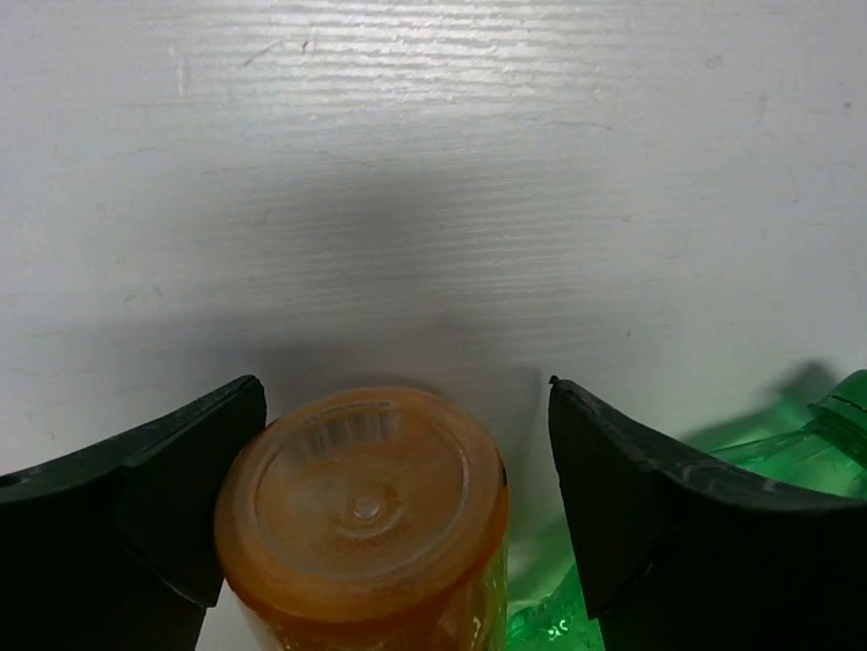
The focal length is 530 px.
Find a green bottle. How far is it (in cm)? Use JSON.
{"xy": [820, 455], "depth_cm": 15.2}
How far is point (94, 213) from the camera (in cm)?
13.5
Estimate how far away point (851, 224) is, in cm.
15.2
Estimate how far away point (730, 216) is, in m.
0.148
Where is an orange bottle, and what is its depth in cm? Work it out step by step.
Position in the image: (362, 514)
Edge pixels: (216, 519), (507, 519)
Apparent span = 507 - 216 = 291 px
True span ≈ 6.0 cm
Distance = focal length × true span / apparent span = 530 × 6.0 / 291 = 10.9 cm
